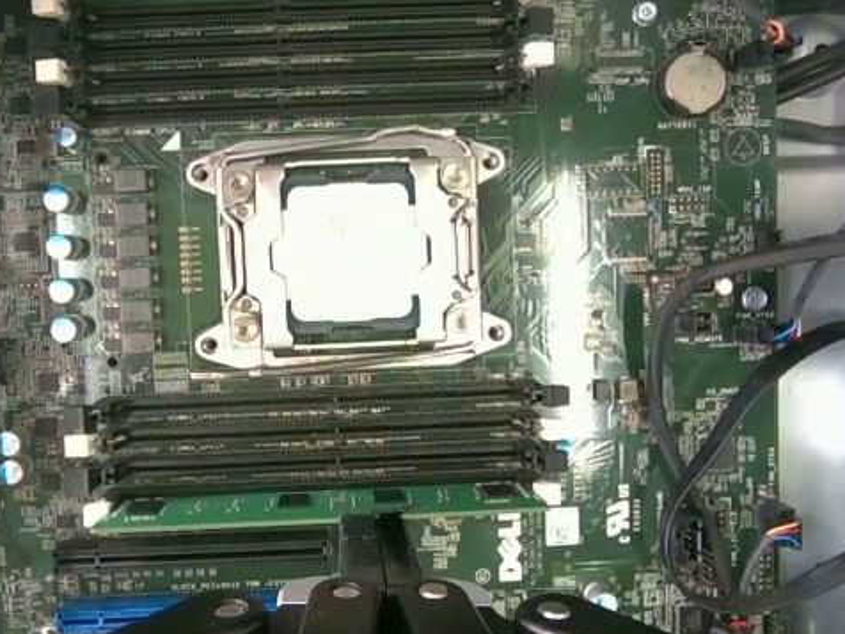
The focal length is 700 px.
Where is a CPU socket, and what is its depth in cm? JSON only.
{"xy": [350, 263], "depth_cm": 22.3}
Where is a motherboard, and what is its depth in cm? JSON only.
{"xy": [290, 254], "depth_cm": 22.3}
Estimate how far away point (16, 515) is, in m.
0.233
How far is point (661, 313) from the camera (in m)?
0.226
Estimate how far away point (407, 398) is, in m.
0.230
